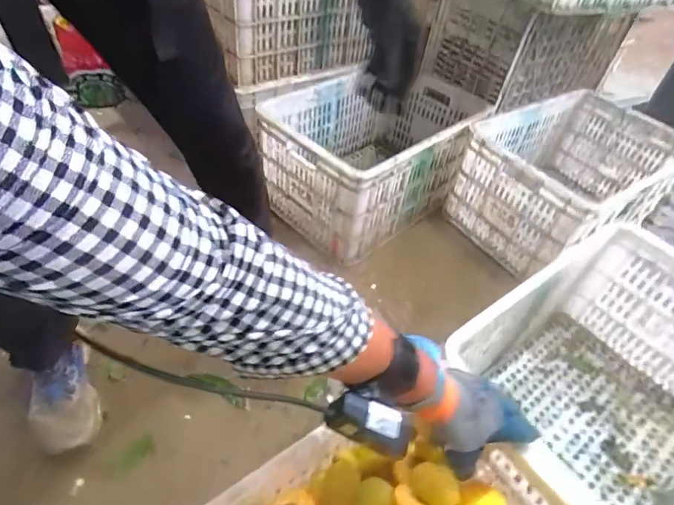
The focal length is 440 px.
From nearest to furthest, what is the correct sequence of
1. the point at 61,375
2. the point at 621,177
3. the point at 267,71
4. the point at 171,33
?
the point at 171,33 → the point at 61,375 → the point at 267,71 → the point at 621,177

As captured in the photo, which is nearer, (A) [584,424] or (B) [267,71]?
(A) [584,424]

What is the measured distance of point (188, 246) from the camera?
0.756 ft

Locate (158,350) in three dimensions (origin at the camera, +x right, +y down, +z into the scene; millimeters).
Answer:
(-325, 178, 799)

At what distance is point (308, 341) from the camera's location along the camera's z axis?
30.2 cm

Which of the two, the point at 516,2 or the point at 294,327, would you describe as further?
the point at 516,2

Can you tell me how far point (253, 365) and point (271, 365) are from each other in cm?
1.5

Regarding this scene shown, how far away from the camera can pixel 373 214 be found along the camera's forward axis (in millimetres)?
951

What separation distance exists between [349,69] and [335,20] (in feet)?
0.386

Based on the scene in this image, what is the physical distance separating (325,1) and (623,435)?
3.355 ft

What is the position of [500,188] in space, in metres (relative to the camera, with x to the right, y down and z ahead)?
(0.363, -0.144, 0.966)

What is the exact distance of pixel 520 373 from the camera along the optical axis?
33.70 inches

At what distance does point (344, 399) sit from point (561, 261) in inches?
19.17

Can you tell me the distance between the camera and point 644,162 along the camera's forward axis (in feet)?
3.570

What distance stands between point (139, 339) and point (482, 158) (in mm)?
808

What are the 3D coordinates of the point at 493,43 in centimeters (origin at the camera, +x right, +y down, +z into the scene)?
(35.3, -47.4, 97.0)

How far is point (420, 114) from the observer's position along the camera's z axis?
1.187m

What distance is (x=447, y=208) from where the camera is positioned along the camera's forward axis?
1.163 m

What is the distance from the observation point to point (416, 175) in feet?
3.132

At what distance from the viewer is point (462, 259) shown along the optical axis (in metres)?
1.091

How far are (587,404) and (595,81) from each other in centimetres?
96.5

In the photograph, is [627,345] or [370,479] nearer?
[370,479]

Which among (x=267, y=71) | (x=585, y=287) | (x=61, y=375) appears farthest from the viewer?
(x=267, y=71)
